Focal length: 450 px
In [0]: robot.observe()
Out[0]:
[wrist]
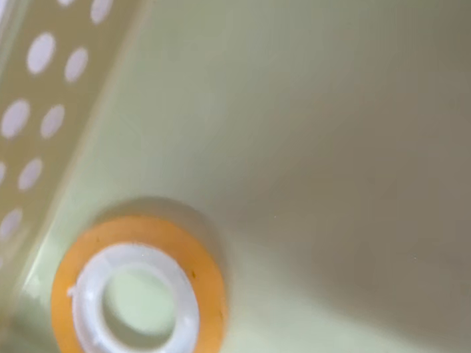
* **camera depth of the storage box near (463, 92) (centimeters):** 12.2
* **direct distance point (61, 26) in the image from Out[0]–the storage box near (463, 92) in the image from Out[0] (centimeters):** 10.0
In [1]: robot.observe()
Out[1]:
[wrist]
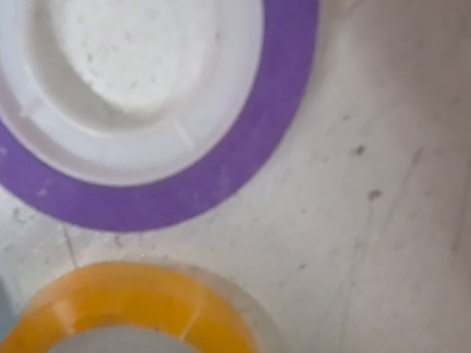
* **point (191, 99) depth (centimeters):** 7.2
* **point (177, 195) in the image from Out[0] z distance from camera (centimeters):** 13.2
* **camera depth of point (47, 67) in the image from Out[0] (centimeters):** 10.4
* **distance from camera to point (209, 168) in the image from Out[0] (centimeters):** 13.0
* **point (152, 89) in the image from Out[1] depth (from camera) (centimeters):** 7.2
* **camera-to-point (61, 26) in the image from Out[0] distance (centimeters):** 10.2
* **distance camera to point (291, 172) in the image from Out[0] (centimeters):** 12.8
